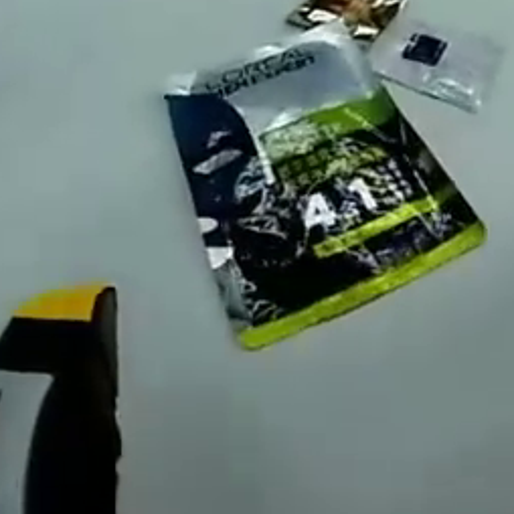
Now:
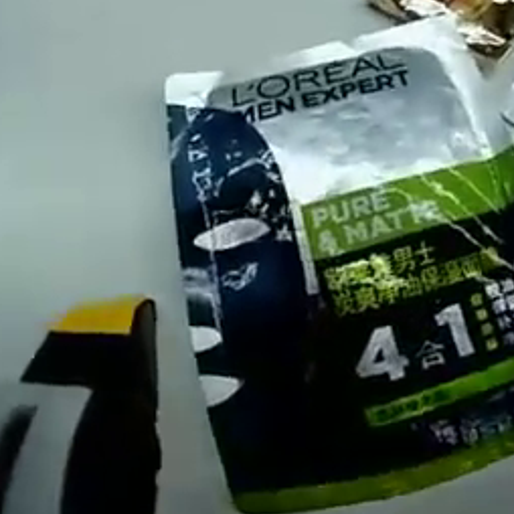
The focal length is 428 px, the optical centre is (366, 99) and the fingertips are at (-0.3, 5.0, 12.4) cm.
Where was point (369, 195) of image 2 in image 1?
[299, 124]
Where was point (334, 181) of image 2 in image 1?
[278, 120]
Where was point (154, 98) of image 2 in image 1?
[151, 95]
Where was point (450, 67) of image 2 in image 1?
[342, 51]
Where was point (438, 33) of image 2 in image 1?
[333, 31]
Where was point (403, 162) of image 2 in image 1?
[318, 104]
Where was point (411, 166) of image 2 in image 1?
[323, 106]
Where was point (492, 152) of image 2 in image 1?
[373, 94]
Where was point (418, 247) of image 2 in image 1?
[331, 147]
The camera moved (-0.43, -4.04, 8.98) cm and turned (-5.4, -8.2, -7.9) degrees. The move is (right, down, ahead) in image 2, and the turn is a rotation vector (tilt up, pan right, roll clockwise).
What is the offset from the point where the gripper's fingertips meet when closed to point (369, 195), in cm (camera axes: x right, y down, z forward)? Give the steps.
Match in image 1: (299, 124)
Lens distortion: small
Without the rotation = (299, 124) rotated by (5.4, 8.2, 7.9) degrees = (361, 78)
Shift in y = 78 - 195 = -117 px
Pixels from centre = 78 - 99 = -21 px
Depth = (focal length * move down - pixels from centre * move ahead) / shift = (428 * (-4.04) - (-21) * 8.98) / (-117) = (-1729.12 - (-188.58)) / (-117) = -1540.54 / (-117) = 13.2 cm
Right of the camera = (x - centre x) * depth / focal length = (369 - 366) * 13.2 / 428 = 0.1 cm
Down from the camera = (y - centre y) * depth / focal length = (195 - 99) * 13.2 / 428 = 3.0 cm
Offset = (right, down, depth) - fingertips = (0.1, 3.0, 13.2) - (-0.3, 5.0, 12.4) = (0.4, -2.0, 0.8) cm
Between the fingers? no
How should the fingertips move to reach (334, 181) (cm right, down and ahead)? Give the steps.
Match in image 1: (278, 120)
Lens distortion: small
Without the rotation = (278, 120) rotated by (5.4, 8.2, 7.9) degrees = (341, 72)
Shift in y = 72 - 181 = -109 px
Pixels from centre = 72 - 99 = -27 px
Depth = (focal length * move down - pixels from centre * move ahead) / shift = (428 * (-4.04) - (-27) * 8.98) / (-109) = (-1729.12 - (-242.46)) / (-109) = -1486.66 / (-109) = 13.6 cm
Right of the camera = (x - centre x) * depth / focal length = (334 - 366) * 13.6 / 428 = -1.0 cm
Down from the camera = (y - centre y) * depth / focal length = (181 - 99) * 13.6 / 428 = 2.6 cm
Offset = (right, down, depth) - fingertips = (-1.0, 2.6, 13.6) - (-0.3, 5.0, 12.4) = (-0.7, -2.4, 1.2) cm
Between the fingers? no
